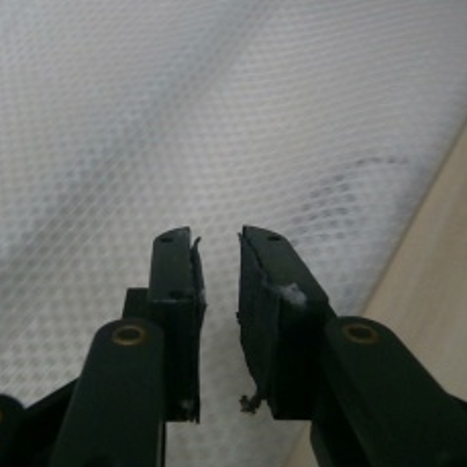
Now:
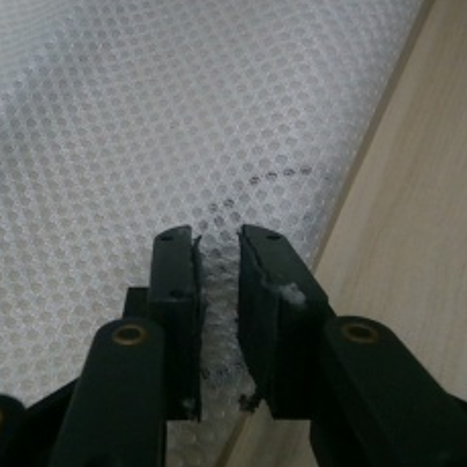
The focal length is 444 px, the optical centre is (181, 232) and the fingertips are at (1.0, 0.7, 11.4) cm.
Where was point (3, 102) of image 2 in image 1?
[143, 100]
